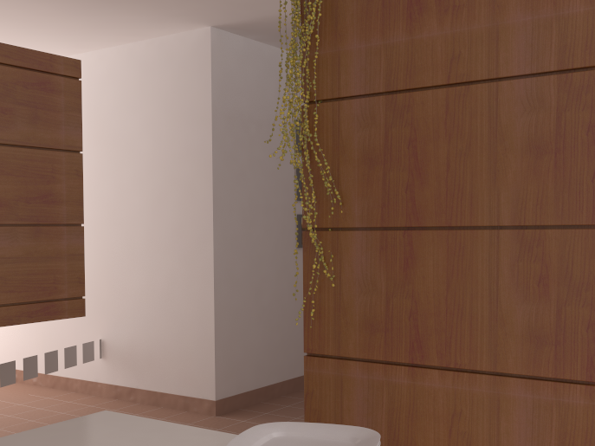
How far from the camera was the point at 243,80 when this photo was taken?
520cm

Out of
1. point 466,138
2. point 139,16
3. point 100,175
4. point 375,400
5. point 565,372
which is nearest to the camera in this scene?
point 565,372

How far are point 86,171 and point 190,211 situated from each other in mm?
1071

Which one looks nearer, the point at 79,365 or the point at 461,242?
the point at 461,242

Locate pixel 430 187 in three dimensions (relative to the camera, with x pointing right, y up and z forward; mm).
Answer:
(379, 101, 2203)

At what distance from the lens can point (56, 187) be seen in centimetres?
348

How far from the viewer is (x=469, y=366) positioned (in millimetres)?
2133

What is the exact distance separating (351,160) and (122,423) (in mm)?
1108

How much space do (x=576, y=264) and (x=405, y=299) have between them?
50cm

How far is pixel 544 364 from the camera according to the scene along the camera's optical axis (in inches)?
79.4

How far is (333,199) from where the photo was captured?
2389 mm

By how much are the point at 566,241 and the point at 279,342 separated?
3697mm

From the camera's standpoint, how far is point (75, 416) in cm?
494

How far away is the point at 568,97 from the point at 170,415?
368 cm

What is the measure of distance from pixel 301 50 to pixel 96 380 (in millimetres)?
3833

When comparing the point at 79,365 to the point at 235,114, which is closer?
the point at 235,114

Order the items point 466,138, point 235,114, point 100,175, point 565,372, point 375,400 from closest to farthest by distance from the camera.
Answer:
point 565,372 → point 466,138 → point 375,400 → point 235,114 → point 100,175

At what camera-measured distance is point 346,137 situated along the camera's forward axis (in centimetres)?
236

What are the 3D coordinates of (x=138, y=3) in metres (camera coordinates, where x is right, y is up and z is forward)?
(-0.91, 1.25, 4.42)

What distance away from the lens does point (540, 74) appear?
205 cm

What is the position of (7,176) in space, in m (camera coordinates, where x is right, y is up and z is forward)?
(-1.23, 0.20, 3.27)

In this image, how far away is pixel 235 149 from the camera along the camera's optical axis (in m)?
5.12

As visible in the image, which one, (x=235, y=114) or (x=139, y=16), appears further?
(x=235, y=114)
